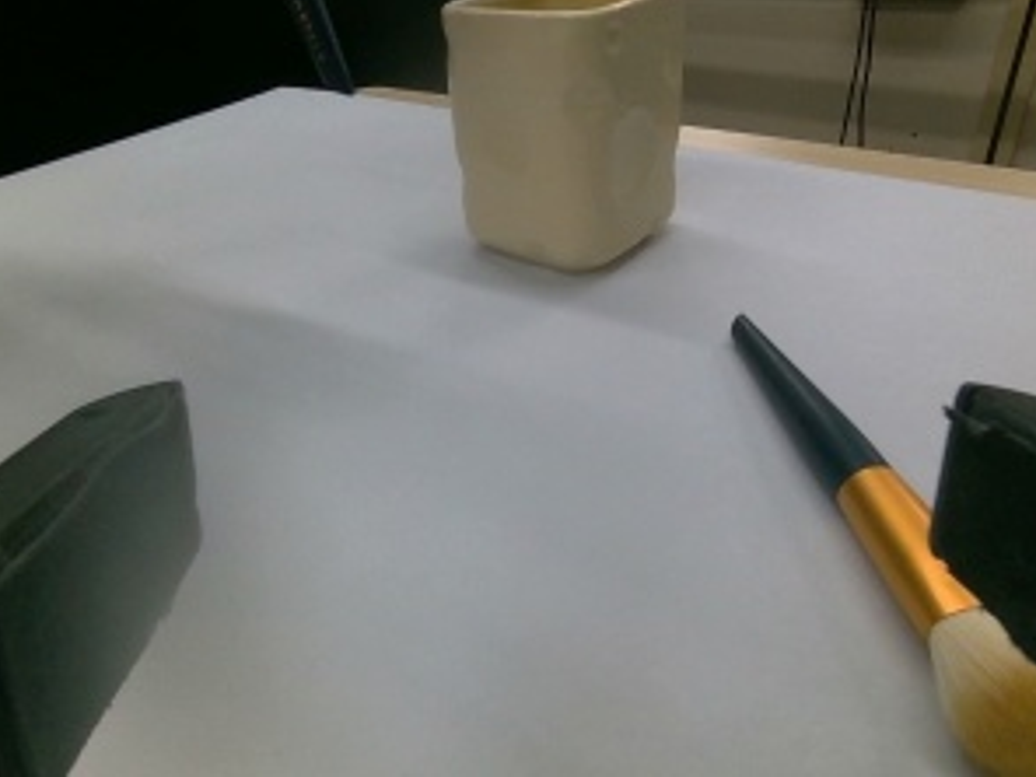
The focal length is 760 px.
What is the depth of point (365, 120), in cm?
57.8
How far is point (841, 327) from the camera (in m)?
0.282
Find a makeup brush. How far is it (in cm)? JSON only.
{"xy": [1027, 733], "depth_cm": 13.8}
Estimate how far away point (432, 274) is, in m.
0.348
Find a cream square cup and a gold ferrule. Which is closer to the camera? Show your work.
Cream square cup: pixel (561, 43), depth ≈ 27.7 cm
Gold ferrule: pixel (887, 516), depth ≈ 18.5 cm
Compare the depths: 18.5 < 27.7
Closer: gold ferrule
